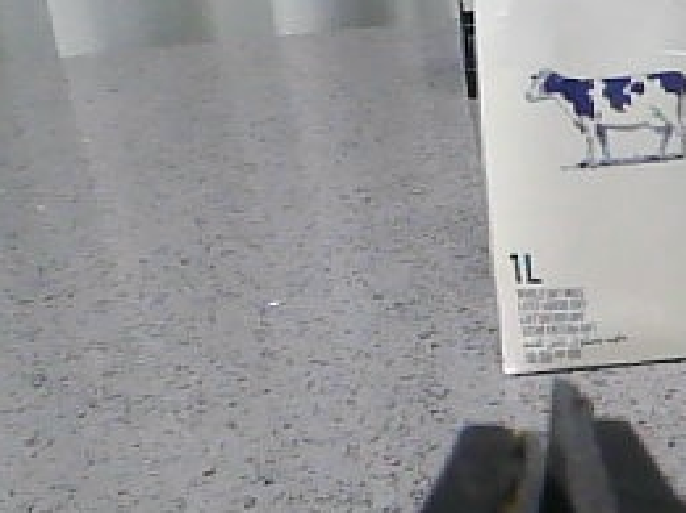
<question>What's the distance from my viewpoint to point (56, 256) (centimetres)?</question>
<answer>approximately 48.4 centimetres</answer>
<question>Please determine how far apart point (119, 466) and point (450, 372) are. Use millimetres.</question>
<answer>approximately 87 millimetres</answer>
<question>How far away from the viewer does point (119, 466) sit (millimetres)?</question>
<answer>approximately 334 millimetres</answer>
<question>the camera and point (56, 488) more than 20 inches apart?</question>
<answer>no</answer>
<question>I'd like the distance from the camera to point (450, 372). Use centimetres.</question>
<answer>approximately 34.9 centimetres</answer>
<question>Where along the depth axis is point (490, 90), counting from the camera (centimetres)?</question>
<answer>approximately 30.5 centimetres</answer>
